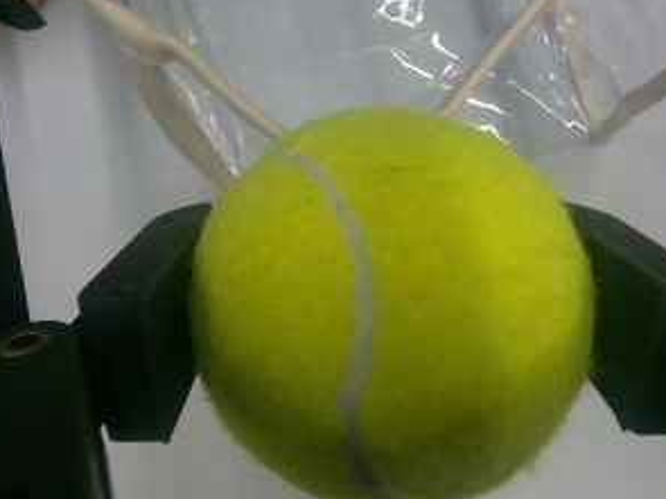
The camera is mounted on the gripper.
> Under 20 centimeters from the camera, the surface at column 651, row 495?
no
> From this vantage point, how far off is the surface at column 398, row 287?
6.7 centimeters
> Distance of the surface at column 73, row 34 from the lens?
35.8 centimeters
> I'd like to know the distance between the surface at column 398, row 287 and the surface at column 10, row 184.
37.1 centimeters
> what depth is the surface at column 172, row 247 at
8.6 centimeters
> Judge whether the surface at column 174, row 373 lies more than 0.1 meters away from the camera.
no
